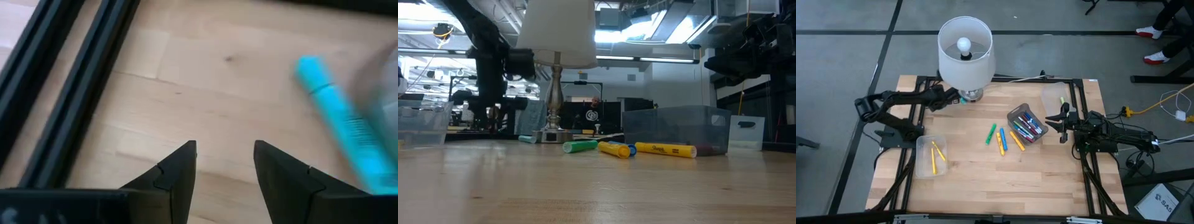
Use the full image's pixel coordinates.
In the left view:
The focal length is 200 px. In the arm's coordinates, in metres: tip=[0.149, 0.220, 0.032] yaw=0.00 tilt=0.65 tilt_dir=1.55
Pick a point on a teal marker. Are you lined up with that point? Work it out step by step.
Teal marker: pixel (338, 124)
Where the gripper would land if lowered vertically: (213, 156)
Offset right in the picture: about 0.086 m
Offset up in the picture: about 0.020 m
Picture right, in the arm's axes = (cos(yaw), sin(yaw)) = (cos(0.00), sin(0.00)) = (1.000, 0.000)
Picture up, in the arm's axes = (-sin(yaw), cos(yaw)) = (0.000, 1.000)
Move = offset right * picture right + offset up * picture up = 0.086 * (1.000, 0.000) + 0.020 * (0.000, 1.000) = (0.086, 0.020) m
Target = tip + move = (0.149, 0.220) + (0.086, 0.020) = (0.235, 0.240) m
Distance to move = sqrt(0.086^2 + 0.020^2) = 0.088 m
Lined up (within 0.02 m)? 0.088 >= 0.02, so no
